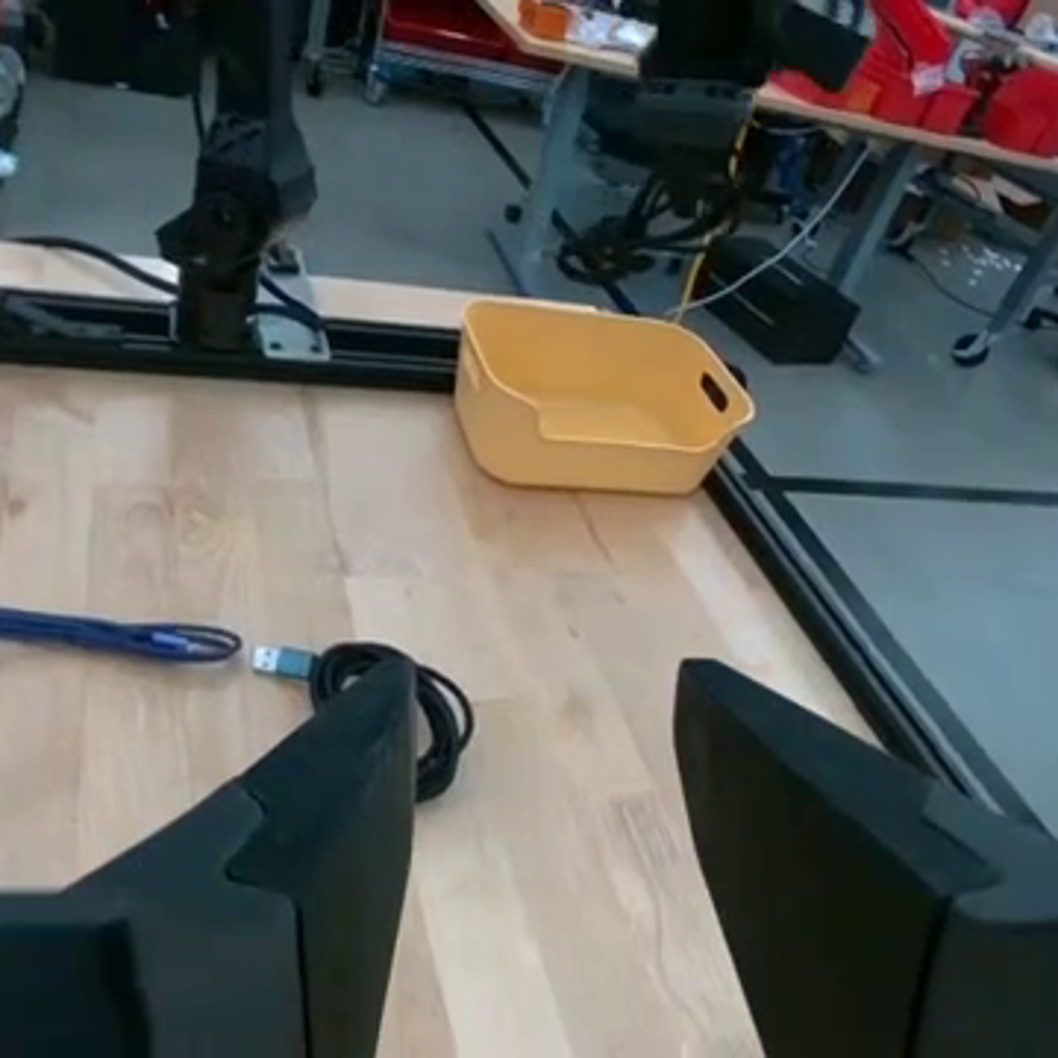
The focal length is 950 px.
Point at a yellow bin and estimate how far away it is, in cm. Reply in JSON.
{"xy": [601, 401], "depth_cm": 75.7}
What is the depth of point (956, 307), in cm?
384.2
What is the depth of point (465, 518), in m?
0.62
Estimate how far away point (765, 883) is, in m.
0.08
